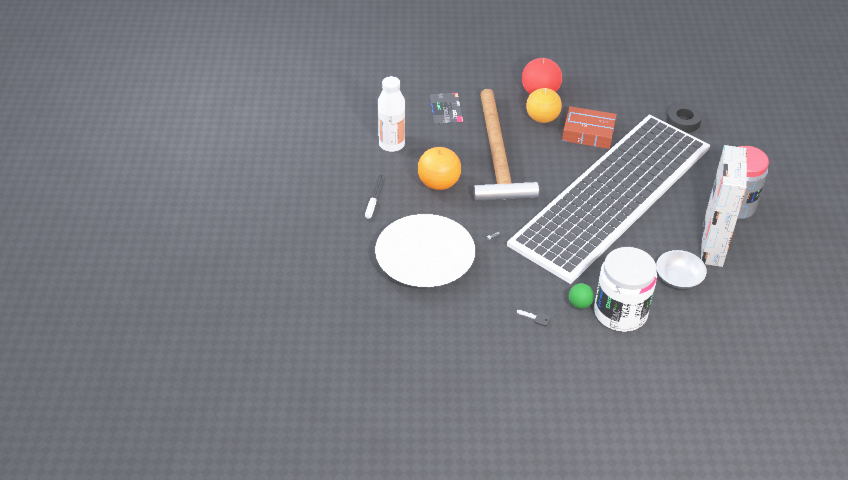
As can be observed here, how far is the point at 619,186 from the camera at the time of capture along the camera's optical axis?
197.3 centimetres

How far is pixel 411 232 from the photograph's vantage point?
1.903 meters

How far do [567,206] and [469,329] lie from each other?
31.1 centimetres

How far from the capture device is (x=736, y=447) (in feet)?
5.332

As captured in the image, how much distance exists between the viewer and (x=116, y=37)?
2.283 m

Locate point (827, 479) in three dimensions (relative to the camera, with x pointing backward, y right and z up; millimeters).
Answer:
(-1590, 566, -336)

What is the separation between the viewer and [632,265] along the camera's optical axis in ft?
5.625

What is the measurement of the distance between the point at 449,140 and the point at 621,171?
0.317 m

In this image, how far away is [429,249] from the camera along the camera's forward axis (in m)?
1.882

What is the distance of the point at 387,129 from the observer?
6.622 feet

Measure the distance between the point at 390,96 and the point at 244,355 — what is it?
21.10 inches

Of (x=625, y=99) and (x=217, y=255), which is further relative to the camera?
(x=625, y=99)

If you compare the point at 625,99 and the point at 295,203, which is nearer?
the point at 295,203

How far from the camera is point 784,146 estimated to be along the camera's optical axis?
2.076 meters

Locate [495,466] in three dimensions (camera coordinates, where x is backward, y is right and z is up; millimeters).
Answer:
(-1599, 101, -319)

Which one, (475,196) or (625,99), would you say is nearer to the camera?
(475,196)

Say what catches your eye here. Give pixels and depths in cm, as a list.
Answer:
- ball [581,296]: 177.4 cm
- hammer [500,161]: 200.2 cm

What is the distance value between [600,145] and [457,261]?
396 millimetres
